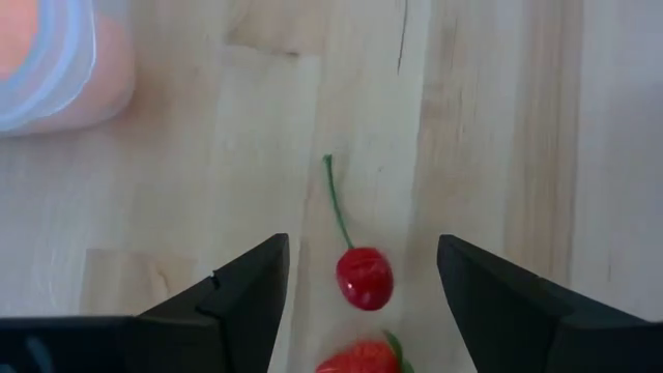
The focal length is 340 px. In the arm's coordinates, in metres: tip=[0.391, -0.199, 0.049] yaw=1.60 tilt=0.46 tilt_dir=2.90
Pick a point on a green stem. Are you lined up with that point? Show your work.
Green stem: at (337, 202)
Going straight down, the gripper lands at: (347, 242)
Gap right in the image ≈ -0.005 m
Gap up in the image ≈ 0.017 m
Image right, in the arm's axes = (cos(yaw), sin(yaw)) = (cos(1.60), sin(1.60)) = (-0.029, 1.000)
Image up, in the arm's axes = (-sin(yaw), cos(yaw)) = (-1.000, -0.029)
Move = gap right × image right + gap up × image up = -0.005 × (-0.029, 1.000) + 0.017 × (-1.000, -0.029) = (-0.017, -0.005) m
New position = tip + move = (0.391, -0.199) + (-0.017, -0.005) = (0.374, -0.204) m
Length of the move = √((-0.017)² + (-0.005)²) = 0.018 m
Lined up (within 0.02 m)? 0.018 < 0.02, so yes
